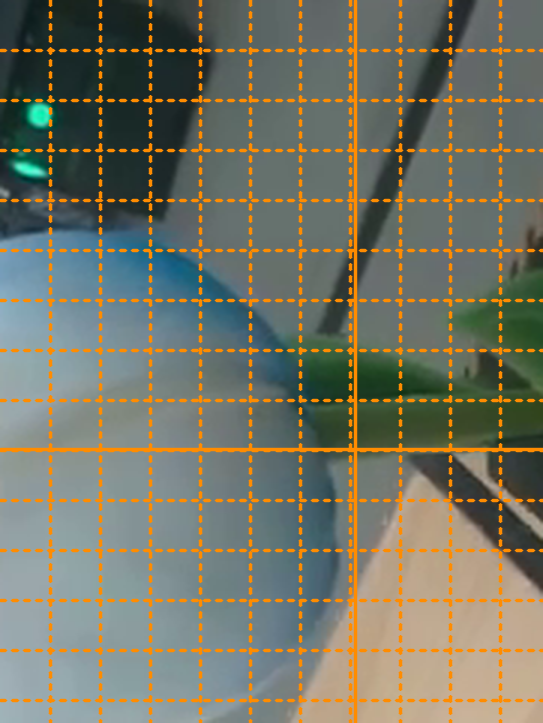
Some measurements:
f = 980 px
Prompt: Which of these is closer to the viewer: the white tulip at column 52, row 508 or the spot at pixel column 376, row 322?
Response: the white tulip at column 52, row 508

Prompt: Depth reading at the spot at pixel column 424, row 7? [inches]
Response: 79.2 inches

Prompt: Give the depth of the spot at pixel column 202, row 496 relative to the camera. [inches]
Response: 3.0 inches

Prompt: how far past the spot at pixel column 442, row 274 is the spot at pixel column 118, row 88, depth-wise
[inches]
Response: 31.5 inches

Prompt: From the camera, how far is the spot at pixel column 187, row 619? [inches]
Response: 2.9 inches

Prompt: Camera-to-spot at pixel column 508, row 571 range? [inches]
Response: 11.3 inches

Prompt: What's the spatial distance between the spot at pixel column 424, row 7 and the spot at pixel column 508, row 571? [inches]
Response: 74.4 inches

